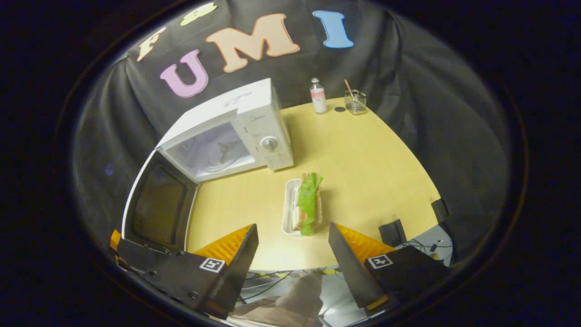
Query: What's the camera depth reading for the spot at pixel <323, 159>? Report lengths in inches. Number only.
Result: 18.3
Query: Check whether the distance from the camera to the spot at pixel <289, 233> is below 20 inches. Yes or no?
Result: yes
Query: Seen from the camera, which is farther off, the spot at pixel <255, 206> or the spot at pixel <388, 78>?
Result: spot at pixel <388, 78>
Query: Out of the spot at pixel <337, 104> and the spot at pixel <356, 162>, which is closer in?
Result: spot at pixel <356, 162>
